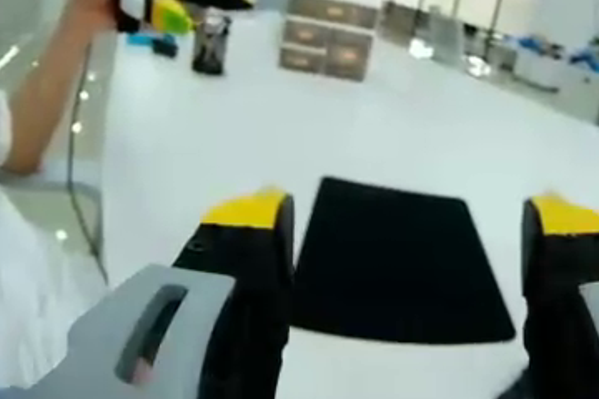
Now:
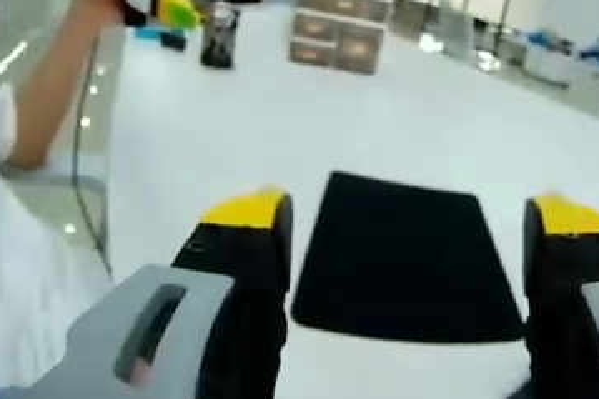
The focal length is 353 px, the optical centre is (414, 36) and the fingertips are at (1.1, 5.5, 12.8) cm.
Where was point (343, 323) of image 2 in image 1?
[337, 325]
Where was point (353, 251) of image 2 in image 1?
[345, 255]
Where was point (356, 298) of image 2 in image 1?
[349, 301]
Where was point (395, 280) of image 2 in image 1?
[386, 283]
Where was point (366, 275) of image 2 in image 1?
[359, 278]
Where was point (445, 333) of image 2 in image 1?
[437, 335]
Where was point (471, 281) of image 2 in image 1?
[462, 284]
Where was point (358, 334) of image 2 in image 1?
[353, 336]
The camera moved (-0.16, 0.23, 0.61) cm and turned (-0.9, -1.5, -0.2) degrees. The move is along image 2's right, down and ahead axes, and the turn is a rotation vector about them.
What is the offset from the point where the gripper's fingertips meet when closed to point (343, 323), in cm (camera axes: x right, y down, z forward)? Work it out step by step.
In image 1: (337, 325)
Lens distortion: too large to triangulate
Estimated depth ≈ 20.8 cm
Right of the camera ≈ -5.7 cm
Down from the camera ≈ 23.0 cm
From the fingertips = (right, down, depth) - fingertips = (-5.7, 23.0, 20.8) - (1.1, 5.5, 12.8) = (-6.8, 17.5, 8.0) cm
Is that point where the fingertips would close? no
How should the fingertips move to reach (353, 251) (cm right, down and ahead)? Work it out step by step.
In image 1: (345, 255)
Lens distortion: too large to triangulate
Estimated depth ≈ 30.1 cm
Right of the camera ≈ -6.1 cm
Down from the camera ≈ 21.5 cm
From the fingertips = (right, down, depth) - fingertips = (-6.1, 21.5, 30.1) - (1.1, 5.5, 12.8) = (-7.2, 16.0, 17.3) cm
Is that point where the fingertips would close? no
